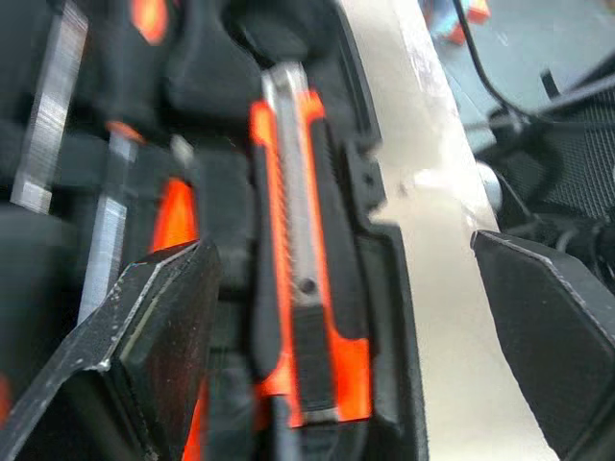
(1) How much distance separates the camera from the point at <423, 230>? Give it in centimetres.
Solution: ~17.9 centimetres
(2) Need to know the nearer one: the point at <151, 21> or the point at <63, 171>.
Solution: the point at <63, 171>
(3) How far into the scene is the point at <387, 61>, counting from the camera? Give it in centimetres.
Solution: ~22.1 centimetres
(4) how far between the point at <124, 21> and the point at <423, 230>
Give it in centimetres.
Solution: ~15.5 centimetres
